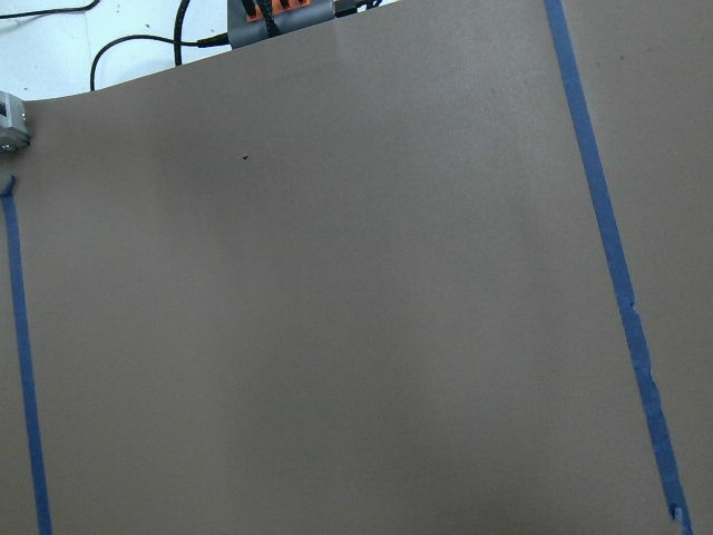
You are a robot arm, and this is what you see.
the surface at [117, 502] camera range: 34.2 cm
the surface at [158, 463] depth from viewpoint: 34.1 cm
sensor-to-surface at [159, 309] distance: 35.4 cm
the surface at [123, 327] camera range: 35.7 cm
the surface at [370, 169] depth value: 33.8 cm
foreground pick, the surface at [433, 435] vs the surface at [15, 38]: the surface at [433, 435]
